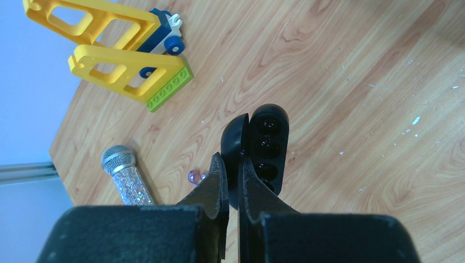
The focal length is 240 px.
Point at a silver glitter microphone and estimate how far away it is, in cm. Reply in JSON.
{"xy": [123, 175], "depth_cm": 36.2}
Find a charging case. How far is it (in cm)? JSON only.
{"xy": [268, 139], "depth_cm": 14.4}
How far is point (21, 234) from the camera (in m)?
0.463
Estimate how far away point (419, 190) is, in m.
0.210
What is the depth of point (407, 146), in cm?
21.5
